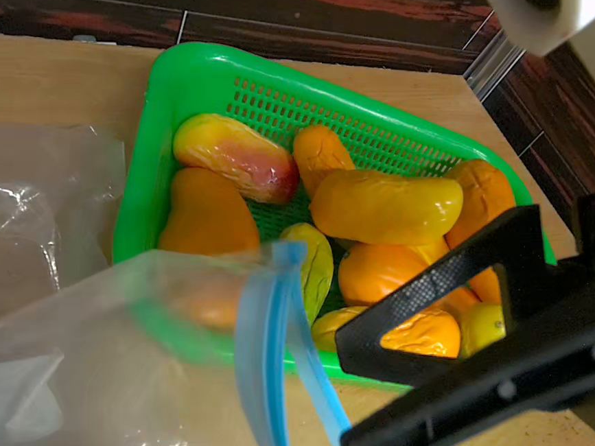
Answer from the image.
Q1. Is the spot at pixel (480, 431) further away from the camera than the spot at pixel (313, 120)?
A1. No

Q2. distance from camera to the spot at pixel (171, 210) in metres?
A2. 0.330 metres

Q3. Between the spot at pixel (407, 141) and the spot at pixel (572, 165), how much farther out is the latter in metres?
A3. 0.217 metres

Q4. For this image, is the camera closer to the spot at pixel (356, 318) or not, when compared with the spot at pixel (532, 174)?
A4. Yes

Q5. Please compute the straight-line distance between the spot at pixel (407, 141) and the spot at pixel (356, 318). (Unit: metres)
A5. 0.354 metres

